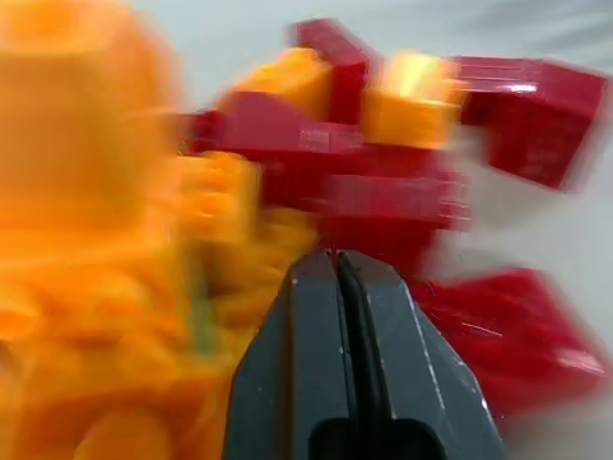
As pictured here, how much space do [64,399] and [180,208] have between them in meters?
0.04

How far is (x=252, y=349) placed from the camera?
6.6 centimetres

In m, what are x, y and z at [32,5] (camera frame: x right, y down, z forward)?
(-0.041, -0.033, 0.074)

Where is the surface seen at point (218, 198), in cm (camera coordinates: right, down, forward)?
(-2.0, -0.7, 11.6)

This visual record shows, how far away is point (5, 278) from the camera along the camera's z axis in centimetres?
8.8

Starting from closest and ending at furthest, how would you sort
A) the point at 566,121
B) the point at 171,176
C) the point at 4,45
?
1. the point at 4,45
2. the point at 171,176
3. the point at 566,121

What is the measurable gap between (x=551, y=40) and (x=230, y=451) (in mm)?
258

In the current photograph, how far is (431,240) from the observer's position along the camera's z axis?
0.13 meters

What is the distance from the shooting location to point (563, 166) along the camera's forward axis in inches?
6.68

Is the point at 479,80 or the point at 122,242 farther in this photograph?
the point at 479,80

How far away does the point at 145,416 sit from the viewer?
0.10m

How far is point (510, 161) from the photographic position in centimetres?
17.8

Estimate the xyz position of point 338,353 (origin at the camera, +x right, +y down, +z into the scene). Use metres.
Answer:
(0.004, 0.016, 0.064)

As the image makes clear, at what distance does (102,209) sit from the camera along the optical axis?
0.09m

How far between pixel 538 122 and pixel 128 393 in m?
0.15

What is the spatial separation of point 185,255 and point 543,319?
8.0 centimetres

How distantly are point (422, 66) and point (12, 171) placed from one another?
11.8 cm

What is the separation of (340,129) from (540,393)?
0.268ft

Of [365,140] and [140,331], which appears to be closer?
[140,331]

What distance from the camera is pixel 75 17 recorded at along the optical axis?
77 mm

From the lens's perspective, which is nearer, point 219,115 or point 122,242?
point 122,242

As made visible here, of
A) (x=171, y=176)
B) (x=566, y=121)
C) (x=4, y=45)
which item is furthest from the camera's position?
(x=566, y=121)

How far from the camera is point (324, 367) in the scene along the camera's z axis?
0.205ft
